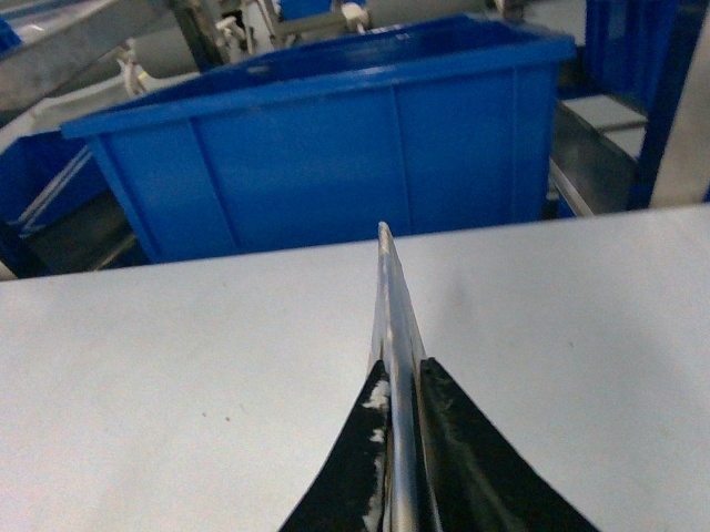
Camera-to-spot at (328, 335) range, in inches? Round it.
13 in

So how far away from us is the spot at (216, 129) in this picture, in inches? Round it.
16 in

How do the spot at (536, 277) and the spot at (19, 87) compare, which is closer to the camera?
the spot at (536, 277)

Checking: how far is the spot at (213, 176) from my camera right now, in inches? Round it.
17 in

